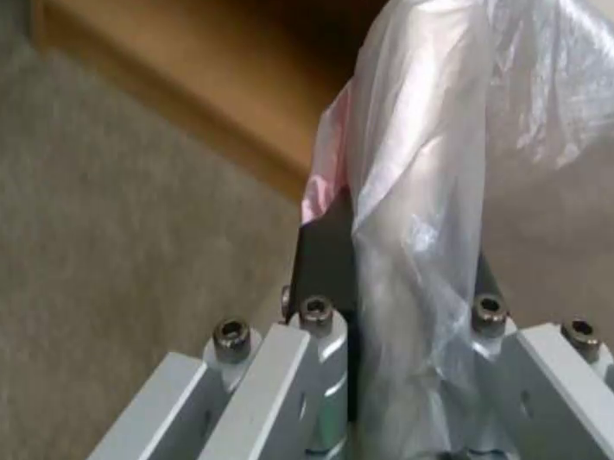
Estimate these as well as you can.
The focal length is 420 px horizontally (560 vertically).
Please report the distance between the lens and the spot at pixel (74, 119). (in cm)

I'd say 52.5cm.

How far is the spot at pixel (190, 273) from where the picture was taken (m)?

The depth is 0.507m.

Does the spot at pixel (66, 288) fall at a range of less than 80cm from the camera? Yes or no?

yes

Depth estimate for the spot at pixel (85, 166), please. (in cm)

Close to 50.8cm.

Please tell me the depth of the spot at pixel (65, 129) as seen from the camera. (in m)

Roughly 0.516m.

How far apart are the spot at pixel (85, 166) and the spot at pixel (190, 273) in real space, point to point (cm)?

Approximately 15.1cm.

